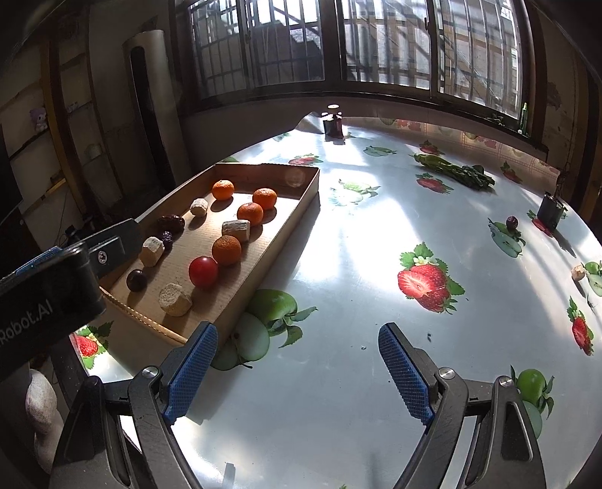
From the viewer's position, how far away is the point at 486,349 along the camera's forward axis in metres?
0.138

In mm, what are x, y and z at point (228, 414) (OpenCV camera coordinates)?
(-51, 118, 125)

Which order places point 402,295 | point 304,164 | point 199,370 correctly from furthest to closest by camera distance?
1. point 304,164
2. point 402,295
3. point 199,370

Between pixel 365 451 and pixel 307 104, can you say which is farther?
pixel 307 104

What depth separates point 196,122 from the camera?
1646mm

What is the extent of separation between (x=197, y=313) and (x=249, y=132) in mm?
1636

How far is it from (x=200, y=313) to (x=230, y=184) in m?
0.219

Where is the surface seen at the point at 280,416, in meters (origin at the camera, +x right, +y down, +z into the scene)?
(-0.013, 0.115, 0.124)

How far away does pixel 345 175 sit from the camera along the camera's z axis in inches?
15.93

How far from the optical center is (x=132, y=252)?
0.091m

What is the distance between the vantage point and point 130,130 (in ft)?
4.326

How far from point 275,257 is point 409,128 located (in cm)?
62.0

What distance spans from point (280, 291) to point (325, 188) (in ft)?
0.700

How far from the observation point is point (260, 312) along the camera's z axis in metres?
0.194

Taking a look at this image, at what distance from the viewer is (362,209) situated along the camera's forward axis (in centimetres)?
31.0

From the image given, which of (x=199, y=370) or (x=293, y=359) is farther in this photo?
(x=293, y=359)

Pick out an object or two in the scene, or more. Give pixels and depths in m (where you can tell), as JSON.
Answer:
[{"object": "small dark fruit", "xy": [511, 222]}, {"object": "small black pot", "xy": [550, 208]}, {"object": "dark jar", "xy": [333, 121], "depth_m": 0.622}, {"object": "dark plum", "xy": [135, 279], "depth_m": 0.209}, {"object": "red tomato", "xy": [202, 271], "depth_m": 0.201}, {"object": "shallow cardboard tray", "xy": [301, 196]}]

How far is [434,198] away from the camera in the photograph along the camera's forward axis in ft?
1.077
